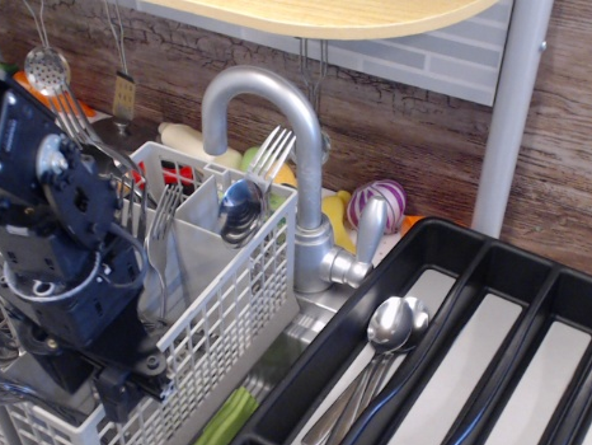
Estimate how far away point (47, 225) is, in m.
0.301
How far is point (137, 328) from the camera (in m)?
0.368
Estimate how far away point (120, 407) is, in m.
0.384
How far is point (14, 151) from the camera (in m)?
0.255
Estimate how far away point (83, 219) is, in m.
0.305
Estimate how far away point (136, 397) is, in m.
0.411
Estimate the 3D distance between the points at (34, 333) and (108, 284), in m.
0.058
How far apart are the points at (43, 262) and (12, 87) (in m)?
0.086
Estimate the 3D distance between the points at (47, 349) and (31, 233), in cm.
10.3
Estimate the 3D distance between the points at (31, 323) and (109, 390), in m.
0.055
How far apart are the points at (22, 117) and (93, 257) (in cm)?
8.9
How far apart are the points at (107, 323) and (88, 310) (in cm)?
2.1
